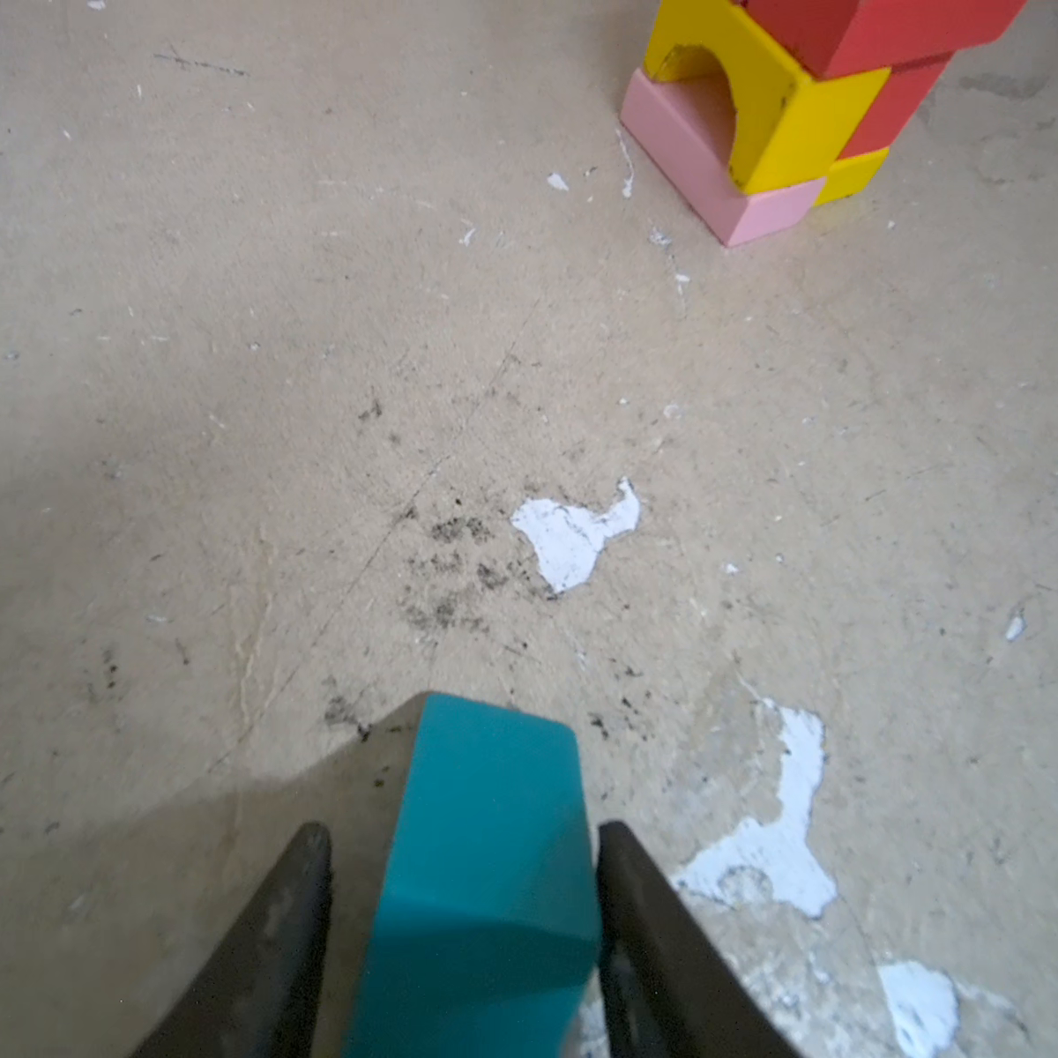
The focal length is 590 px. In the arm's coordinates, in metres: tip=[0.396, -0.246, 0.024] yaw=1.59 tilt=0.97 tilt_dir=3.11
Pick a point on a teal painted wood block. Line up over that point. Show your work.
Teal painted wood block: pixel (487, 779)
Spot straight below the gripper: (459, 865)
Gap right in the image ≈ 0.004 m
Gap up in the image ≈ 0.012 m
Image right, in the arm's axes = (cos(yaw), sin(yaw)) = (cos(1.59), sin(1.59)) = (-0.019, 1.000)
Image up, in the arm's axes = (-sin(yaw), cos(yaw)) = (-1.000, -0.019)
Move = gap right × image right + gap up × image up = 0.004 × (-0.019, 1.000) + 0.012 × (-1.000, -0.019) = (-0.012, 0.004) m
Goal = tip + move = (0.396, -0.246) + (-0.012, 0.004) = (0.384, -0.242) m
Length of the move = √((-0.012)² + 0.004²) = 0.013 m
Lined up to begin with (within 0.02 m)? 0.013 < 0.02, so yes
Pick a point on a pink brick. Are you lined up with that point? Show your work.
Pink brick: pixel (711, 170)
Spot straight below the gripper: (459, 865)
Gap right in the image ≈ 0.073 m
Gap up in the image ≈ 0.164 m
Image right, in the arm's axes = (cos(yaw), sin(yaw)) = (cos(1.59), sin(1.59)) = (-0.019, 1.000)
Image up, in the arm's axes = (-sin(yaw), cos(yaw)) = (-1.000, -0.019)
Move = gap right × image right + gap up × image up = 0.073 × (-0.019, 1.000) + 0.164 × (-1.000, -0.019) = (-0.165, 0.070) m
Goal = tip + move = (0.396, -0.246) + (-0.165, 0.070) = (0.231, -0.176) m
Length of the move = √((-0.165)² + 0.070²) = 0.179 m
Lined up (within 0.02 m)? 0.179 ≥ 0.02, so no
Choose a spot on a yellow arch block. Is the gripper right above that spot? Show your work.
Yellow arch block: pixel (776, 101)
Spot straight below the gripper: (459, 865)
Gap right in the image ≈ 0.077 m
Gap up in the image ≈ 0.152 m
Image right, in the arm's axes = (cos(yaw), sin(yaw)) = (cos(1.59), sin(1.59)) = (-0.019, 1.000)
Image up, in the arm's axes = (-sin(yaw), cos(yaw)) = (-1.000, -0.019)
Move = gap right × image right + gap up × image up = 0.077 × (-0.019, 1.000) + 0.152 × (-1.000, -0.019) = (-0.153, 0.074) m
Goal = tip + move = (0.396, -0.246) + (-0.153, 0.074) = (0.243, -0.172) m
Length of the move = √((-0.153)² + 0.074²) = 0.170 m
Lined up (within 0.02 m)? 0.170 ≥ 0.02, so no
